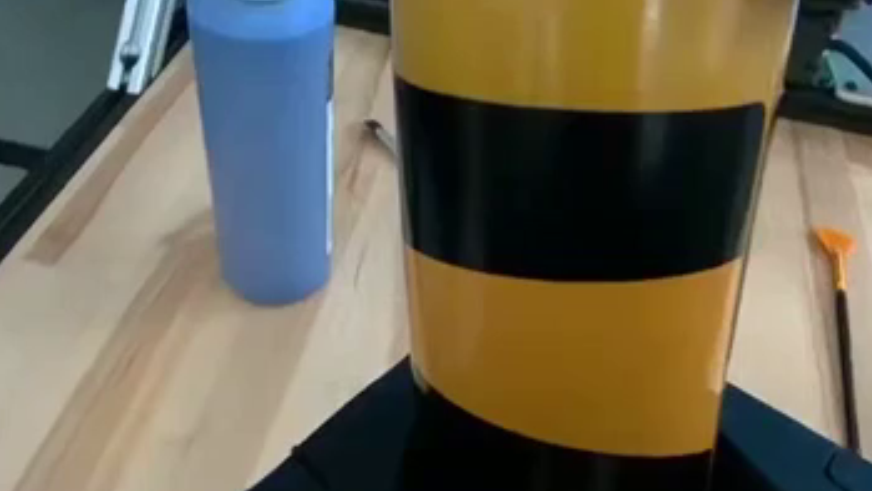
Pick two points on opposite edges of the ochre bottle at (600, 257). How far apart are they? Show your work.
Real span ≈ 3.1 cm
Opposite edges: (407, 257), (743, 257)
Apparent span = 743 - 407 = 336 px
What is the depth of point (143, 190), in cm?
39.5
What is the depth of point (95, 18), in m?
1.97
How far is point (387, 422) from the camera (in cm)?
8.2
